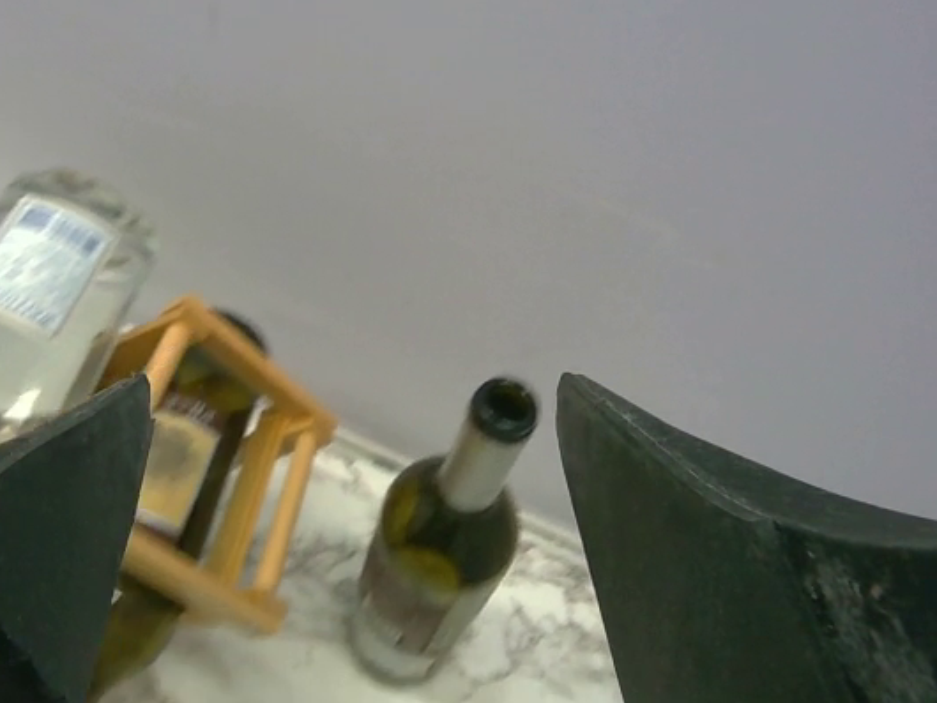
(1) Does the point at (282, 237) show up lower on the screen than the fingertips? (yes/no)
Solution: No.
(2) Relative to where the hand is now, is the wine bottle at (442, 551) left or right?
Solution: Right.
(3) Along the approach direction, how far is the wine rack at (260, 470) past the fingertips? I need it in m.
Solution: Approximately 0.100 m.
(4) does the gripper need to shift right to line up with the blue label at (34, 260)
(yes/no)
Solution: No.
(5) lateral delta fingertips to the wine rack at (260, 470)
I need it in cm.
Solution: 6.1 cm left.
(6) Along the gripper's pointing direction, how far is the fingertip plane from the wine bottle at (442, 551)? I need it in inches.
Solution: Approximately 1.7 in.
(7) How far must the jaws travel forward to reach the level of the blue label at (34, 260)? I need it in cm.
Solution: Approximately 14.4 cm.
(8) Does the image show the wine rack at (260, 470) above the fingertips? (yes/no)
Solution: No.
